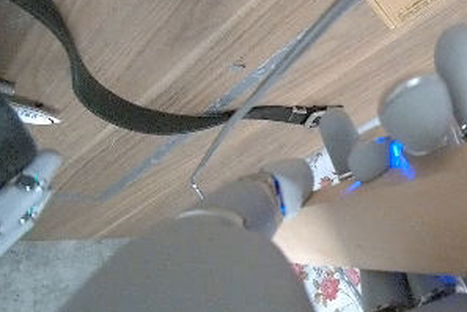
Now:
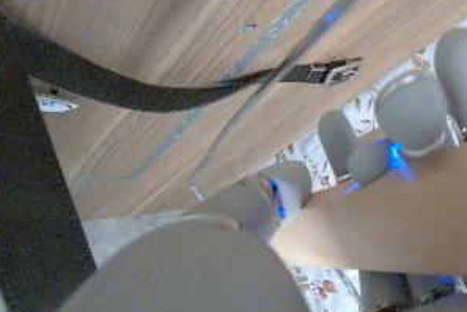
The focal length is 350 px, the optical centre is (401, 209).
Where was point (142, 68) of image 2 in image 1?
[132, 91]
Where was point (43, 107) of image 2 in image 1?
[24, 118]
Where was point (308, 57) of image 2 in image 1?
[291, 100]
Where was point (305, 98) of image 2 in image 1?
[286, 137]
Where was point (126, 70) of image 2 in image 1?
[117, 90]
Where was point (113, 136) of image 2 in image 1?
[90, 154]
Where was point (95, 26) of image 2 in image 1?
[92, 49]
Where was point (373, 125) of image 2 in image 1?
hidden
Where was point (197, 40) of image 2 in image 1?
[187, 72]
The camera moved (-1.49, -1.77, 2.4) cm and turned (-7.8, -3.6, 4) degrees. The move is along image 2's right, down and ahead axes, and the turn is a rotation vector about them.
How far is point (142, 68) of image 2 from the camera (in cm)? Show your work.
In image 1: (132, 91)
Lens distortion: small, but non-square pixels can throw off triangulation
Depth by eye ≈ 39.6 cm
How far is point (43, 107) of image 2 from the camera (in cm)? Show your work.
In image 1: (24, 118)
Lens distortion: small, but non-square pixels can throw off triangulation
Depth by eye ≈ 36.1 cm
